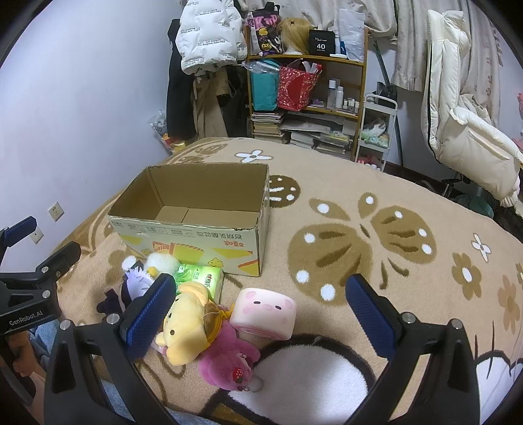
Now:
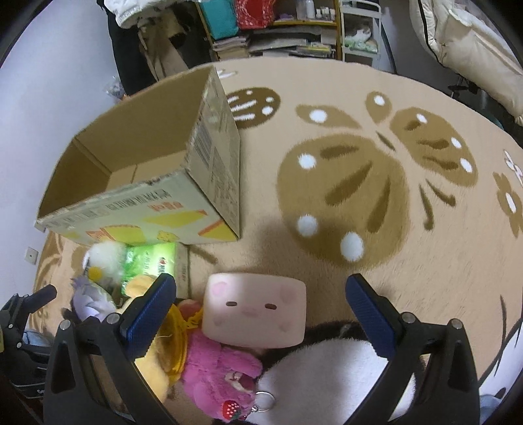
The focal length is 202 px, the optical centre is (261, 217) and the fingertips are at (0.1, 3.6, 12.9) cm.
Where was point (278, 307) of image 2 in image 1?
[282, 309]
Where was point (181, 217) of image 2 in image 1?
[235, 252]
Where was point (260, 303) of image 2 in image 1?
[273, 305]
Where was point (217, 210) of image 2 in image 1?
[259, 253]
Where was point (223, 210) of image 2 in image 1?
[259, 255]
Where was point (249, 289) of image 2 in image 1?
[268, 297]
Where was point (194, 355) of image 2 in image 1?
[220, 336]
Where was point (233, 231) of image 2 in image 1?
[259, 269]
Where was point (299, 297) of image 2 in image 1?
[293, 308]
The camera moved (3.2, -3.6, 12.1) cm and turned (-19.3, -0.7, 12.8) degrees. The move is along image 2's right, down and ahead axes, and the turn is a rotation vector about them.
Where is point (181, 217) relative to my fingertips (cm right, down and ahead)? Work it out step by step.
In image 1: (235, 252)
Lens distortion: too large to triangulate
Depth ≈ 14.2 cm
Right of the camera ≈ -5.9 cm
Down from the camera ≈ 0.1 cm
Offset = (right, down, depth) − fingertips = (-5.9, 0.1, 14.2) − (0.1, 3.6, 12.9) = (-6.0, -3.5, 1.3) cm
Between the fingers? no
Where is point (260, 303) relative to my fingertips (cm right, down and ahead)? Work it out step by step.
In image 1: (273, 305)
Lens distortion: small
Without the rotation = (273, 305) rotated by (19.3, 0.7, -12.8) degrees = (285, 228)
Parallax in y = 228 − 303 = -75 px
Pixels from centre = 228 − 217 = 11 px
Depth = (focal length × move down − pixels from centre × move ahead) ÷ parallax = (202 × (-3.6) − 11 × 12.1) ÷ (-75) = (-727.2 − 133.1) ÷ (-75) = -860.3 ÷ (-75) = 11.5 cm
Right of the camera ≈ 0.0 cm
Down from the camera ≈ 5.3 cm
Offset = (right, down, depth) − fingertips = (0.0, 5.3, 11.5) − (0.1, 3.6, 12.9) = (-0.1, 1.7, -1.4) cm
Between the fingers? maybe
